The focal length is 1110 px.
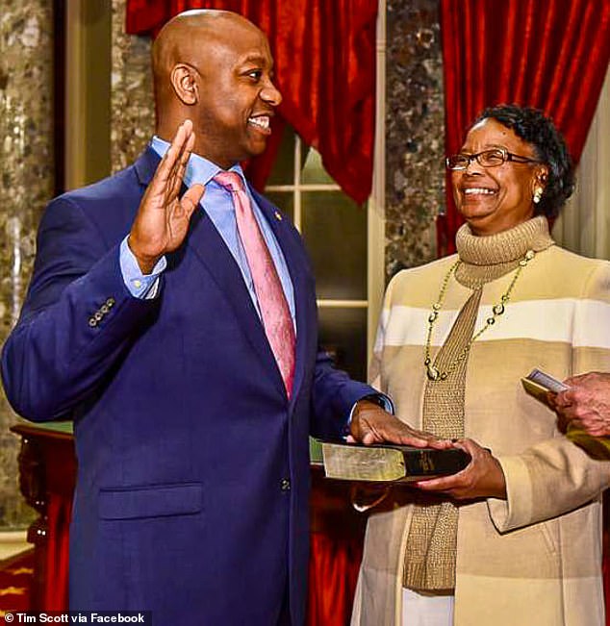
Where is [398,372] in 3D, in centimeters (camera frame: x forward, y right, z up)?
(246, 21, -13)

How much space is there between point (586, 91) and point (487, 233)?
315 centimetres

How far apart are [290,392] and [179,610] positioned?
1.43ft

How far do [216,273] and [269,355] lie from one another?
175 millimetres

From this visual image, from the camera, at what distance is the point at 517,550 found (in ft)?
7.41

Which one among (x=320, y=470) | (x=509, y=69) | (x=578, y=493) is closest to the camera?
(x=578, y=493)

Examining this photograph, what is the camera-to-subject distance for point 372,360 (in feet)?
8.66

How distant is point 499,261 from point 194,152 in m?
0.75

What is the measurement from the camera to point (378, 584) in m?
2.38

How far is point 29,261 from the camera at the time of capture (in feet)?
19.5

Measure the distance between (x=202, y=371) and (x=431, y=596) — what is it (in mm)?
792

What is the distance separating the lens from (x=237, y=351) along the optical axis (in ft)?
6.40

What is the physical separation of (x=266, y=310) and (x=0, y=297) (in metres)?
4.18

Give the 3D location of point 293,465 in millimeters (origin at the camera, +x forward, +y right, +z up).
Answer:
(2062, -21, -284)

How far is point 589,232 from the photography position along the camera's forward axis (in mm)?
5605

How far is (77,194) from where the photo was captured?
1976 millimetres

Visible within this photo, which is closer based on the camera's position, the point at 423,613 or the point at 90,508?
the point at 90,508

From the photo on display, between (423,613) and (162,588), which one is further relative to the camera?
(423,613)

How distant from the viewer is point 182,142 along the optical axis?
5.77 ft

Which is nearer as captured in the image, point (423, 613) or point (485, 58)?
point (423, 613)

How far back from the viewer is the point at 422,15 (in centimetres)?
590

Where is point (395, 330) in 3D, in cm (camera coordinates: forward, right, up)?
(253, 21, -4)

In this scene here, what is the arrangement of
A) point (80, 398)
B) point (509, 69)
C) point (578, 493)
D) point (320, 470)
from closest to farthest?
point (80, 398)
point (578, 493)
point (320, 470)
point (509, 69)
